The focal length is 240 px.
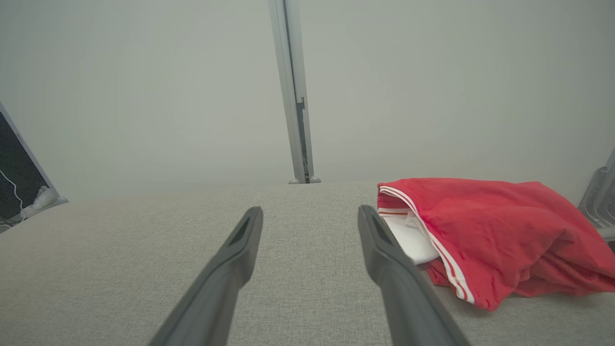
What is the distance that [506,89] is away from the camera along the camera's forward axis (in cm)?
63.8

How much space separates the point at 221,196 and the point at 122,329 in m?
0.282

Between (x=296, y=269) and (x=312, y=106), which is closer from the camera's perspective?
(x=296, y=269)

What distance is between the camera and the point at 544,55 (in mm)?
583

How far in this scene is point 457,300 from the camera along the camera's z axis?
0.241 metres

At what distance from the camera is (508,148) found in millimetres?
716

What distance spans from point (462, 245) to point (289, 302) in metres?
0.194

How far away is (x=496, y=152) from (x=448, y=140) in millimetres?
159

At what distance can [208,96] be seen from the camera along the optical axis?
0.719 meters

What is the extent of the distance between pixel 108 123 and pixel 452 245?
102.3 cm

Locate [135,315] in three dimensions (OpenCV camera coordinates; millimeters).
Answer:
(-192, 137, 257)

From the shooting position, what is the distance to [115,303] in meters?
0.272

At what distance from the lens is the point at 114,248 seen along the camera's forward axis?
0.362 meters

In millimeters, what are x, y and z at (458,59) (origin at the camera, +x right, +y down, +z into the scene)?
(405, -359, 618)

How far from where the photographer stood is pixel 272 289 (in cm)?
27.0

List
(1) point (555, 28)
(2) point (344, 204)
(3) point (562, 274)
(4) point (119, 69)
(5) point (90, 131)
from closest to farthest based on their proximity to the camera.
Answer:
(3) point (562, 274) < (2) point (344, 204) < (1) point (555, 28) < (4) point (119, 69) < (5) point (90, 131)

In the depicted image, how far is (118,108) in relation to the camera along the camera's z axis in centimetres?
75.3

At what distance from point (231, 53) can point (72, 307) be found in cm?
66.2

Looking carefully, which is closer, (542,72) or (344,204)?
(344,204)

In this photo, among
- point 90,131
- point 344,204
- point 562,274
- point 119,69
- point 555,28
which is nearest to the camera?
point 562,274

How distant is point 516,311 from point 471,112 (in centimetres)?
63.5

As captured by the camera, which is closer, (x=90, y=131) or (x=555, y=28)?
(x=555, y=28)

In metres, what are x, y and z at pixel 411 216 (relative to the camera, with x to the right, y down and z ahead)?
(0.134, 0.030, 0.303)
